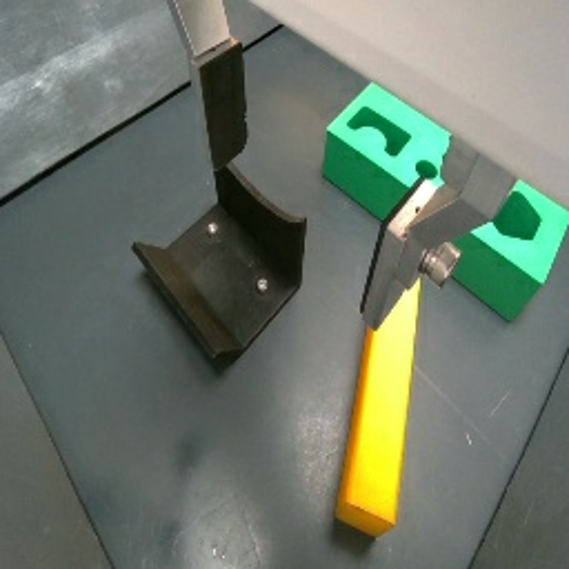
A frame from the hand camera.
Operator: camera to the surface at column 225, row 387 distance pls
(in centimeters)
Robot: 29.9 cm
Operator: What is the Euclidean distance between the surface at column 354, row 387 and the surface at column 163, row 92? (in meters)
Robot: 0.380 m
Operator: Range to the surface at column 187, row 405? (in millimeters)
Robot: 292 mm
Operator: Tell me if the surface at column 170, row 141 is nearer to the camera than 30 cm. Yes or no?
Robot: no
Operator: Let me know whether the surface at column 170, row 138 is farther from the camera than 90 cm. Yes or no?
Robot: no
